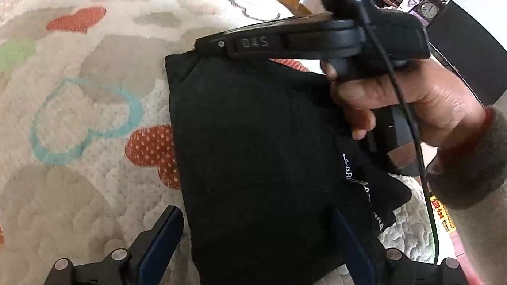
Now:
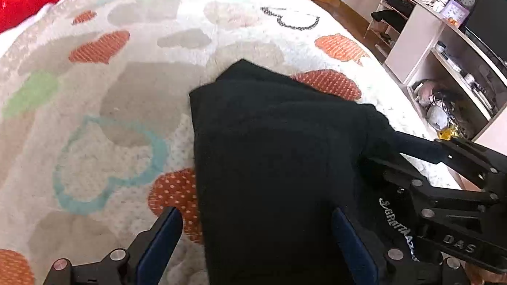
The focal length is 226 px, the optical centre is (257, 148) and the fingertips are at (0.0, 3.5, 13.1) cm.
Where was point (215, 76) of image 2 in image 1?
[186, 51]
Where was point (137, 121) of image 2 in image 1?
[114, 83]
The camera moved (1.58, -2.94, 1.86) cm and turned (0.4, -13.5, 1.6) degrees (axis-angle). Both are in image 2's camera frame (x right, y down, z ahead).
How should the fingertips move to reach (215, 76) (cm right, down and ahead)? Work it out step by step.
Same point in image 1: (186, 51)
Lens distortion: too large to triangulate
Depth ≈ 21.4 cm
Right of the camera ≈ -4.2 cm
Down from the camera ≈ -7.1 cm
From the fingertips = (right, down, depth) - fingertips = (-4.2, -7.1, 21.4) - (0.0, 3.5, 13.1) = (-4.2, -10.6, 8.3) cm
Is that point where the fingertips would close? no
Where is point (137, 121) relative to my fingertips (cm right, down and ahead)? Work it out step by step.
Same point in image 1: (114, 83)
Lens distortion: too large to triangulate
Depth ≈ 16.6 cm
Right of the camera ≈ -9.8 cm
Down from the camera ≈ -2.2 cm
From the fingertips = (right, down, depth) - fingertips = (-9.8, -2.2, 16.6) - (0.0, 3.5, 13.1) = (-9.8, -5.7, 3.5) cm
Is that point where the fingertips would close? no
